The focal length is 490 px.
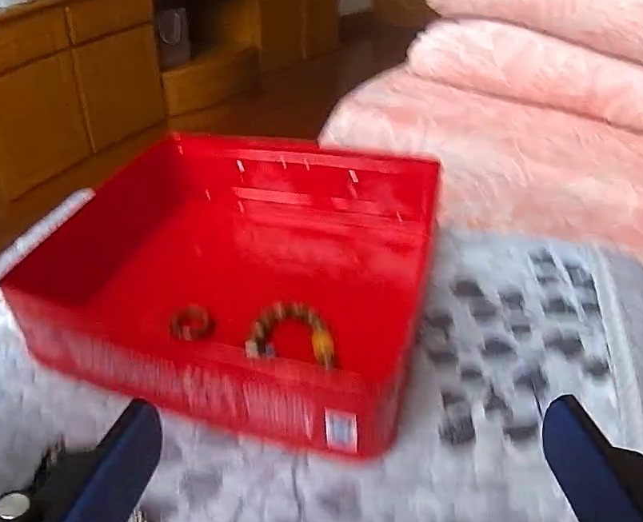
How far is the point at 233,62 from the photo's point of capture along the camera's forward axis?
2042 mm

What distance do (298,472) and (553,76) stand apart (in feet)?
2.595

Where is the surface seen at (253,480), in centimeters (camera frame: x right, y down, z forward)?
(-3.6, 11.3, 23.4)

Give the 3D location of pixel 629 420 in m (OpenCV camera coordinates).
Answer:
(0.183, 0.096, 0.241)

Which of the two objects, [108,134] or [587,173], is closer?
[587,173]

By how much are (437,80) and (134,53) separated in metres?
1.270

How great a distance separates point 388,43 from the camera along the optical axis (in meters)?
3.138

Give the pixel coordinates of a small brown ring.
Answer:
[191, 322]

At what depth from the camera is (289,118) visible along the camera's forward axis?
195.6 cm

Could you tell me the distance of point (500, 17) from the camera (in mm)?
770

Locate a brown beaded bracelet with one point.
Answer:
(291,329)

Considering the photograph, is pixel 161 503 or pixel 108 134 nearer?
pixel 161 503

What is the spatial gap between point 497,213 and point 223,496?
59.6cm

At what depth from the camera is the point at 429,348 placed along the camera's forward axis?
304 millimetres

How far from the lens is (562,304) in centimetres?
32.7

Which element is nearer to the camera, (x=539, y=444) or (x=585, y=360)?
(x=539, y=444)

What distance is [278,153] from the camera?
0.409m

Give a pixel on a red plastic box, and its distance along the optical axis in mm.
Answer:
(375, 229), 410 mm

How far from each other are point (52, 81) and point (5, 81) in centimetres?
17.9

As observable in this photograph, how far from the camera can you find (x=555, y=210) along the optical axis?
65.1cm
